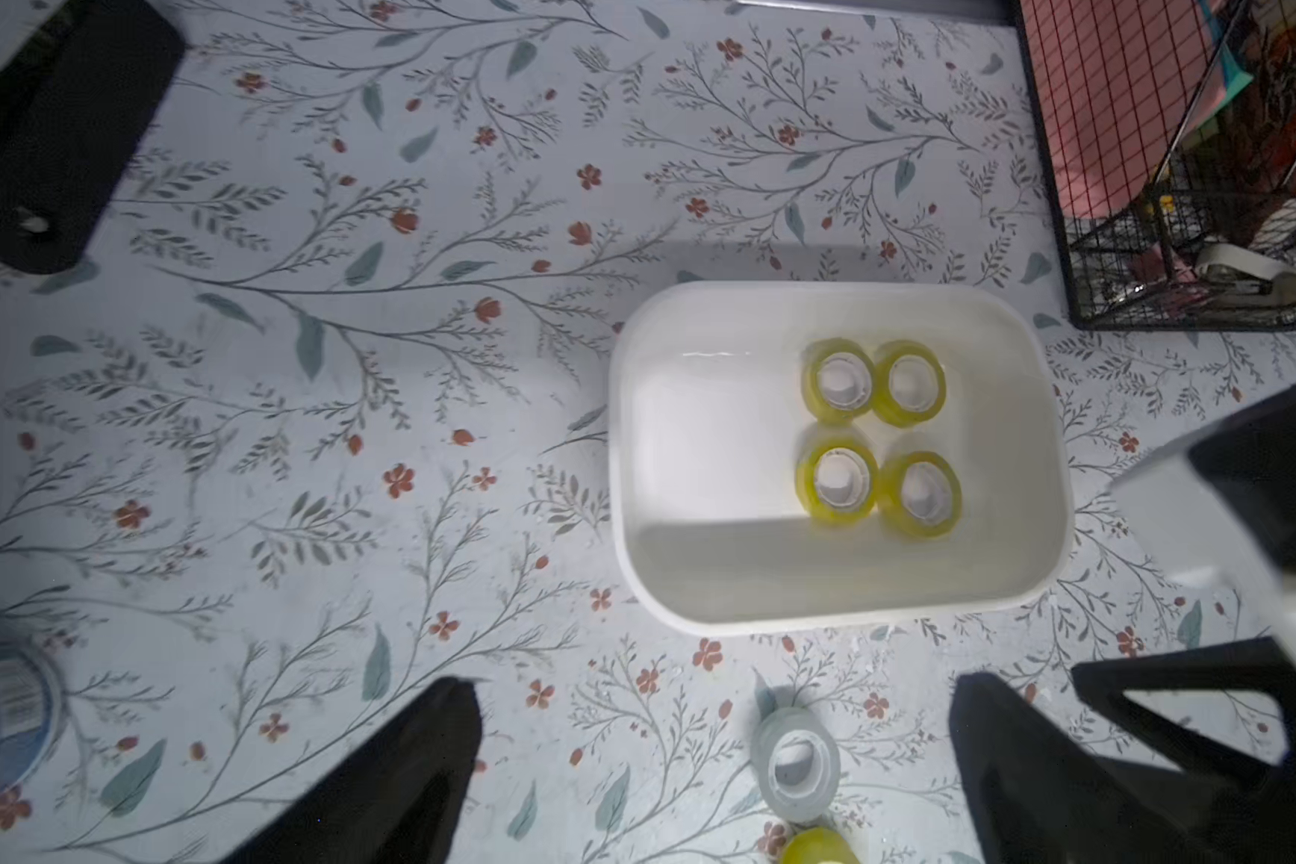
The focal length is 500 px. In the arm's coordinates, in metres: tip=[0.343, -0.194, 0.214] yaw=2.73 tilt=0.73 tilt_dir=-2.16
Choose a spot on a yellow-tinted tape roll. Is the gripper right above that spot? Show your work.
Yellow-tinted tape roll: at (901, 414)
Spot straight below the gripper: (664, 611)
Offset right in the image ~ 0.152 m
Offset up in the image ~ 0.102 m
Image right, in the arm's axes = (cos(yaw), sin(yaw)) = (cos(2.73), sin(2.73)) = (-0.916, 0.400)
Image up, in the arm's axes = (-sin(yaw), cos(yaw)) = (-0.400, -0.916)
Move = offset right * image right + offset up * image up = 0.152 * (-0.916, 0.400) + 0.102 * (-0.400, -0.916) = (-0.180, -0.033) m
Target = tip + move = (0.343, -0.194) + (-0.180, -0.033) = (0.163, -0.227) m
Distance to move = sqrt((-0.180)**2 + (-0.033)**2) = 0.183 m
Lined up (within 0.02 m)? 0.183 >= 0.02, so no
